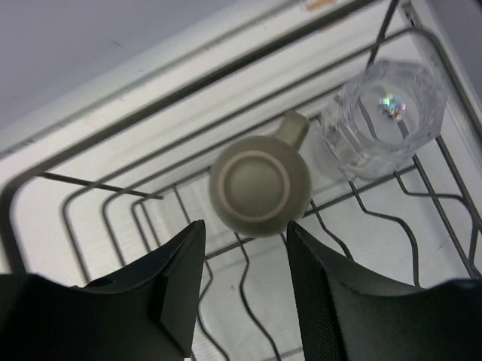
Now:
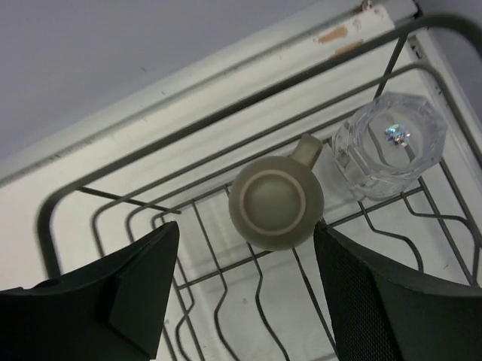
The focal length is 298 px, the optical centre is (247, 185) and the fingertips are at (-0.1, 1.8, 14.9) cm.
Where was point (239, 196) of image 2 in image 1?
[218, 181]
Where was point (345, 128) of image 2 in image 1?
[335, 101]
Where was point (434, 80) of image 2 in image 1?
[431, 45]
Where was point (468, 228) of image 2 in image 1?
[465, 207]
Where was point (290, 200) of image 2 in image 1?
[273, 184]
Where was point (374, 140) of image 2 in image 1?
[365, 115]
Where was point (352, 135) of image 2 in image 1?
[343, 109]
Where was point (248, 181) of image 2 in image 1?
[227, 164]
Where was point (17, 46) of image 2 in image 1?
out of view
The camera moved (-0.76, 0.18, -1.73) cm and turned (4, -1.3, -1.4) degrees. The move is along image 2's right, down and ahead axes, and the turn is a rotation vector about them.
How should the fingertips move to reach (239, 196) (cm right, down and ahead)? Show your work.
Same point in image 1: (218, 181)
Lens distortion: small
Without the rotation = (218, 181) rotated by (-4, 1.3, 1.4) degrees = (225, 201)
Parallax in x = 225 − 239 = -14 px
Pixels from centre = 225 − 247 = -22 px
Depth = (focal length × move right − pixels from centre × move ahead) ÷ parallax = (298 × (-0.76) − (-22) × (-1.73)) ÷ (-14) = (-226.48 − 38.06) ÷ (-14) = -264.54 ÷ (-14) = 18.9 cm
Right of the camera = (x − centre x) × depth ÷ focal length = (239 − 247) × 18.9 ÷ 298 = -0.5 cm
Down from the camera = (y − centre y) × depth ÷ focal length = (196 − 185) × 18.9 ÷ 298 = 0.7 cm
From the fingertips = (right, down, depth) − fingertips = (-0.5, 0.7, 18.9) − (-0.1, 1.8, 14.9) = (-0.4, -1.1, 4.0) cm
Is that point where the fingertips would close? no
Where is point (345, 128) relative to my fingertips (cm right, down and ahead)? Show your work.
Same point in image 1: (335, 101)
Lens distortion: small
Without the rotation = (335, 101) rotated by (-4, 1.3, 1.4) degrees = (343, 125)
Parallax in y = 125 − 128 = -3 px, too small to triangulate
Depth ≈ 17.8 cm
Right of the camera = (x − centre x) × depth ÷ focal length = (345 − 247) × 17.8 ÷ 298 = 5.9 cm
Down from the camera = (y − centre y) × depth ÷ focal length = (128 − 185) × 17.8 ÷ 298 = -3.4 cm
From the fingertips = (right, down, depth) − fingertips = (5.9, -3.4, 17.8) − (-0.1, 1.8, 14.9) = (6.0, -5.2, 2.9) cm
Is that point where the fingertips would close? no
